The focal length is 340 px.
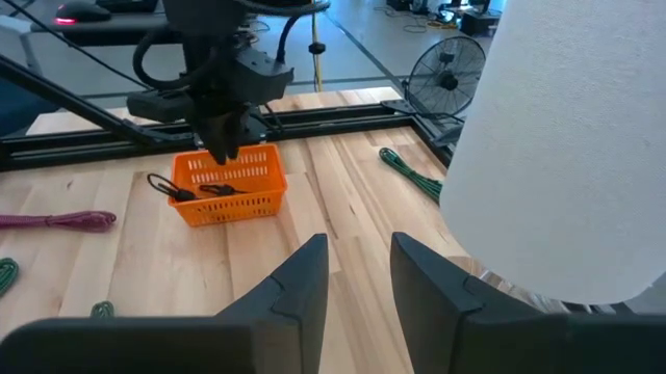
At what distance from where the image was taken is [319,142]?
0.645 metres

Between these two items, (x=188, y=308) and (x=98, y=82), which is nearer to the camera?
(x=188, y=308)

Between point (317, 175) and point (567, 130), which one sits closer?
point (567, 130)

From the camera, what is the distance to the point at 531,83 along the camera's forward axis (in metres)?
0.179

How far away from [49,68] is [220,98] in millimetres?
3218

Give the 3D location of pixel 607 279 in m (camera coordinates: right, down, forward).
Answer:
(0.165, 0.054, 0.199)

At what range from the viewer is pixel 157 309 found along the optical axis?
1.229ft

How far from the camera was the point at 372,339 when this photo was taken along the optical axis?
0.366 meters

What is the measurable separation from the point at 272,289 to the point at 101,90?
2982 mm

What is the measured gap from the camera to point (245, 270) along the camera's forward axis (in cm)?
42.0

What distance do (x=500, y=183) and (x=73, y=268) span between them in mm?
473

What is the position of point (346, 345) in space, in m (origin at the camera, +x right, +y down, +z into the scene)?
(0.017, 0.167, 0.359)

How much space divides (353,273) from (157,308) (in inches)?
9.07

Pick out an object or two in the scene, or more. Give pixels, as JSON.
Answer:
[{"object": "cable", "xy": [184, 194]}]

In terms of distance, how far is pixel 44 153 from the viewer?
0.545 metres

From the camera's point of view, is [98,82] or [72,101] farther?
[98,82]

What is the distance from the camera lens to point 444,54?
7.567 feet

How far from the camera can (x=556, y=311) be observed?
35.5 centimetres
